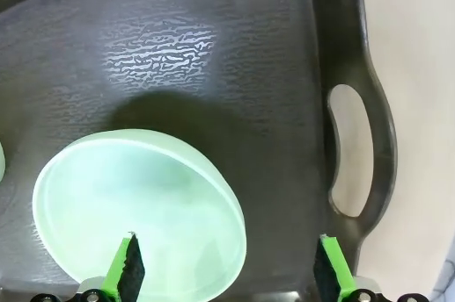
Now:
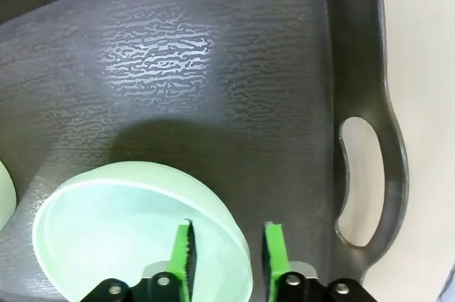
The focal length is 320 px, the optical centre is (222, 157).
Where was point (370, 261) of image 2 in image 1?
[364, 231]
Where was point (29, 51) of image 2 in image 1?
[33, 32]
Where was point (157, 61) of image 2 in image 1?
[152, 36]
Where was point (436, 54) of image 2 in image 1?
[418, 27]
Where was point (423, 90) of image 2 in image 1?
[408, 62]
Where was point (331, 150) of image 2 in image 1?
[320, 120]
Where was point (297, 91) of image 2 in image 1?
[285, 62]
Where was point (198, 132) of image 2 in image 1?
[192, 103]
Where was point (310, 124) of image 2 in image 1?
[298, 94]
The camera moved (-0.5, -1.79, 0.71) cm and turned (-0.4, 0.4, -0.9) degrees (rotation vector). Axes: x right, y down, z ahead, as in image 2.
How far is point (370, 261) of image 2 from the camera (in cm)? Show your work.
Match in image 1: (364, 231)
Lens distortion: too large to triangulate
Estimated depth ~ 17.5 cm
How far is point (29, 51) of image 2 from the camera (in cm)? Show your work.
Match in image 1: (33, 32)
Lens distortion: too large to triangulate
Estimated depth ~ 14.7 cm
